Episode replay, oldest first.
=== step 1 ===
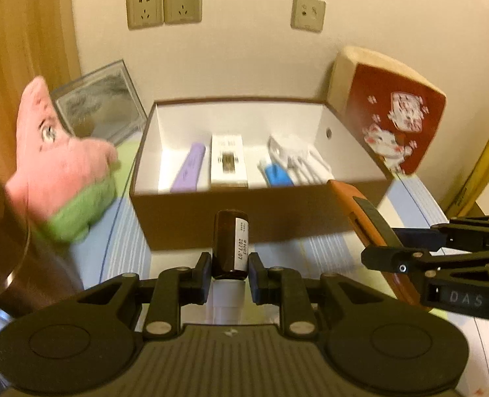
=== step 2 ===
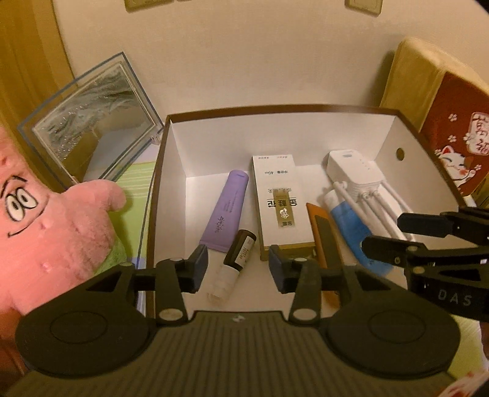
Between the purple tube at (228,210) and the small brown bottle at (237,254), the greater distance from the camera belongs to the purple tube.
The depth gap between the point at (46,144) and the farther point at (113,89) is 8 cm.
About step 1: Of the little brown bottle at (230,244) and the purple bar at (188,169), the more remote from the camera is the purple bar.
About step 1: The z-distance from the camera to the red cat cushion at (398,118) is 41 cm.
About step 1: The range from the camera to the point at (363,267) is 33 cm.
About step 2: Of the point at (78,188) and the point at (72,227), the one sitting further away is the point at (78,188).
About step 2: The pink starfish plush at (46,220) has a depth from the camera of 15 cm.
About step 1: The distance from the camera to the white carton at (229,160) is 41 cm.
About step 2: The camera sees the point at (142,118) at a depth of 37 cm.
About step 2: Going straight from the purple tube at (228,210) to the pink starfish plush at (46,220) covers 21 cm.
